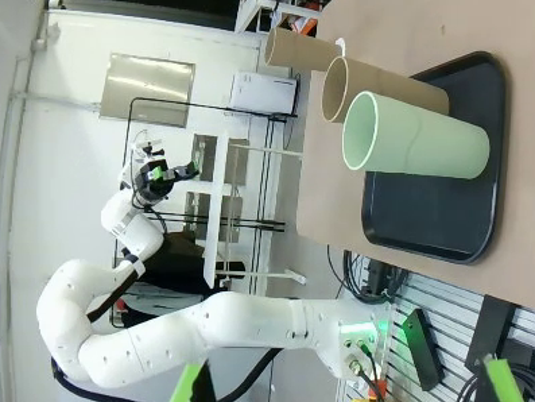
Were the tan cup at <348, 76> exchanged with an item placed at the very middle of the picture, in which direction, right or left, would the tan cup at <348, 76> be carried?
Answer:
left
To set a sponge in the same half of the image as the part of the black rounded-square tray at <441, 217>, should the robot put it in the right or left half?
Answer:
right
